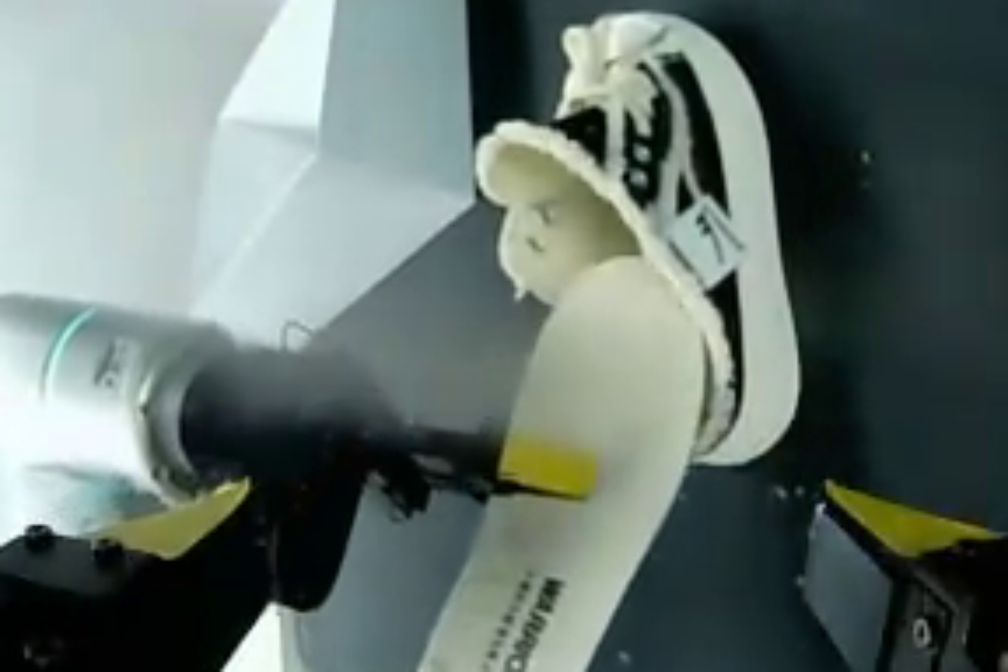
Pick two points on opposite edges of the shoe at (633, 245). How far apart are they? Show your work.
True span ≈ 13.4 cm
Endpoints: (503, 264), (774, 225)
Apparent span = √((774 - 503)² + (264 - 225)²) = 274 px
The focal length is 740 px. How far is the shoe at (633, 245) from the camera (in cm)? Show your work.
Depth = focal length · true span / apparent span = 740 · 13.4 / 274 = 36.2 cm
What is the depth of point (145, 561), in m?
0.07
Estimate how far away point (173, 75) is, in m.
1.70
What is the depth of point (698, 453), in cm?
30.8
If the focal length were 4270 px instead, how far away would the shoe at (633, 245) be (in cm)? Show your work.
Depth = focal length · true span / apparent span = 4270 · 13.4 / 274 = 208.8 cm
